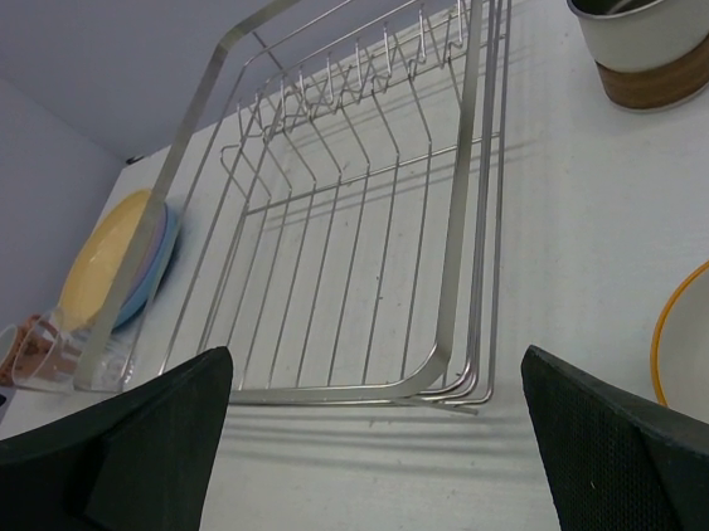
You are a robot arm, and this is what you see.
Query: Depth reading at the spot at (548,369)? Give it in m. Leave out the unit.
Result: 0.123
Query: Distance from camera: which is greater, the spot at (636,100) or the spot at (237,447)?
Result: spot at (237,447)
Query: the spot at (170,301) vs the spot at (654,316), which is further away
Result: spot at (170,301)
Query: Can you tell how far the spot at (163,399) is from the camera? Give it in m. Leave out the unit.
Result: 0.103
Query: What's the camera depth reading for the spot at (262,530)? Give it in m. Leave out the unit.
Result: 0.338
